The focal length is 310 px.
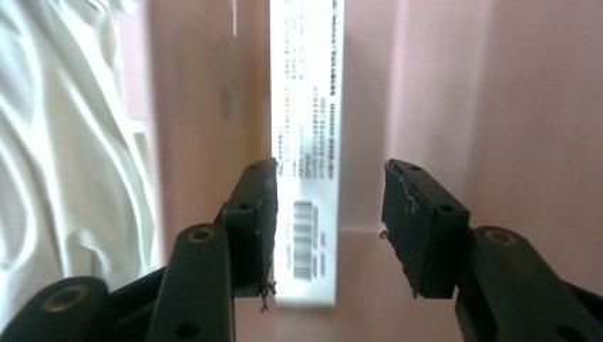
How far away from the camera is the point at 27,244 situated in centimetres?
21.9

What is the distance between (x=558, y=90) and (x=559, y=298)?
0.644 feet

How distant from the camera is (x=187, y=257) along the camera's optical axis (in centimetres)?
6.2

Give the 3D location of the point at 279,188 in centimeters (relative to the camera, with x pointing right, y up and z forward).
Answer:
(-0.9, -0.7, 12.5)

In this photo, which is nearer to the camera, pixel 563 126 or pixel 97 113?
pixel 563 126

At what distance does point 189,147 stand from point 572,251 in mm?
260

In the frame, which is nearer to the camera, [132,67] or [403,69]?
[132,67]

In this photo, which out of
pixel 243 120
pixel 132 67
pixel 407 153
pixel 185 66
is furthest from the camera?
pixel 407 153

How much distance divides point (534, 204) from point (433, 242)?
18.7 cm

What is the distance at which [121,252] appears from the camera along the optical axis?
0.877 feet

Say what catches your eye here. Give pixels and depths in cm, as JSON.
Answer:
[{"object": "pale crinkled packet", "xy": [64, 143], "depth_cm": 21.8}, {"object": "carton", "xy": [306, 107], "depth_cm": 12.5}]

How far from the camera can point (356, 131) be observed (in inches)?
8.51

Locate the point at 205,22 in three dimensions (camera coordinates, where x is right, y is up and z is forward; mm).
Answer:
(-43, 67, 138)

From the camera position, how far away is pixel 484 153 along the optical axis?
0.207m

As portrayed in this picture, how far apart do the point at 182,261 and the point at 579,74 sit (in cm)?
24.5

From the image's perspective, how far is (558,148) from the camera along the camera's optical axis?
7.88 inches

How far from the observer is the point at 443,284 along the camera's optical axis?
77 millimetres

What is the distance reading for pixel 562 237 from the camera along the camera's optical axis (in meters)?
0.213
